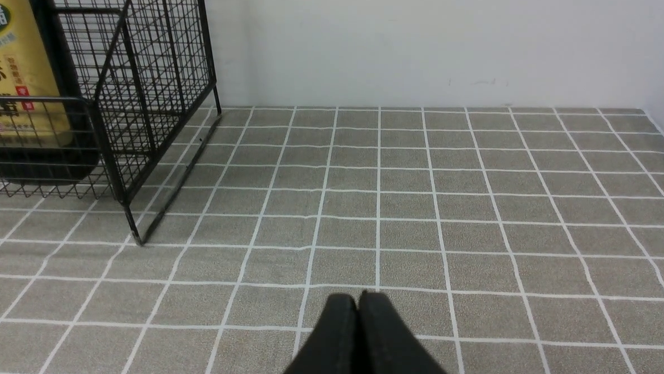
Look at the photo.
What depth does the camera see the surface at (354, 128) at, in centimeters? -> 54.8
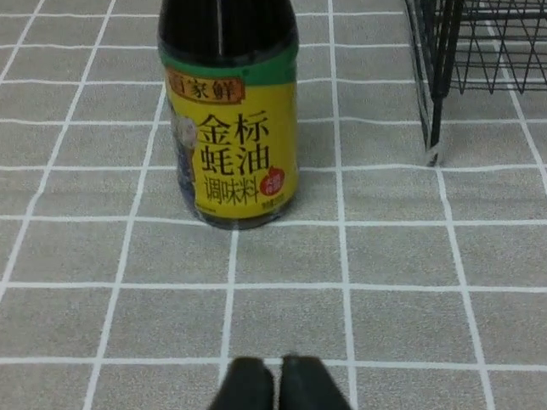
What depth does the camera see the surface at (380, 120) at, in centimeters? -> 41.8
